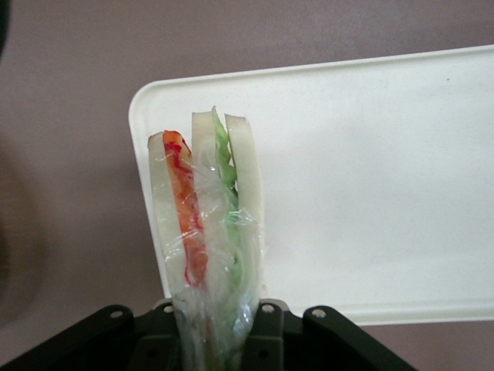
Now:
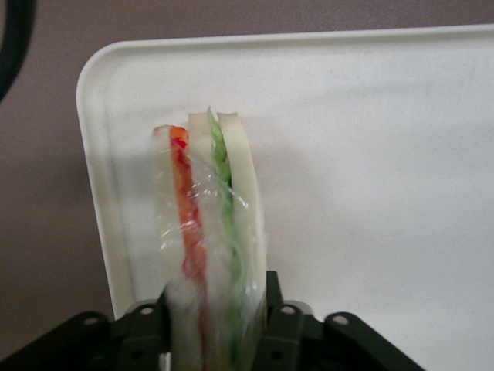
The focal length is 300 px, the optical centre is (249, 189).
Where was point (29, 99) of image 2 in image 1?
[98, 121]
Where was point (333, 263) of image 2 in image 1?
[305, 220]
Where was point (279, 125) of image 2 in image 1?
[260, 128]
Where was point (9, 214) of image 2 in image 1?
[87, 197]
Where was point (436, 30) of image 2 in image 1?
[359, 60]
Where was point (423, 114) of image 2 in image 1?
[357, 115]
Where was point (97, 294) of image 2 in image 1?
[146, 250]
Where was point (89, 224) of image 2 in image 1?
[139, 201]
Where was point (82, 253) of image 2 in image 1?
[135, 221]
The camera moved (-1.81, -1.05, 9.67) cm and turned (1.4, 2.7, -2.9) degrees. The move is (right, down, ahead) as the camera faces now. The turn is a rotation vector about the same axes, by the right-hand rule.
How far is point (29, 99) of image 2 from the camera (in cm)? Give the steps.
Same point in image 1: (98, 121)
Lens distortion: small
Corrected for the turn = (98, 121) rotated by (-1.4, -2.7, 2.9) degrees = (84, 119)
Disparity in x = 84 - 29 = 55 px
Pixels from centre = 84 - 249 = -165 px
Depth = (focal length * move right - pixels from centre * move ahead) / disparity = (300 * (-1.81) - (-165) * 9.67) / 55 = (-543 - (-1595.55)) / 55 = 1052.55 / 55 = 19.1 cm
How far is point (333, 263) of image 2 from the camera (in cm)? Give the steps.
Same point in image 1: (305, 220)
Lens distortion: small
Corrected for the turn = (305, 220) rotated by (-1.4, -2.7, 2.9) degrees = (289, 230)
Disparity in x = 289 - 333 = -44 px
Pixels from centre = 289 - 249 = 40 px
Depth = (focal length * move right - pixels from centre * move ahead) / disparity = (300 * (-1.81) - 40 * 9.67) / (-44) = (-543 - 386.8) / (-44) = -929.8 / (-44) = 21.1 cm
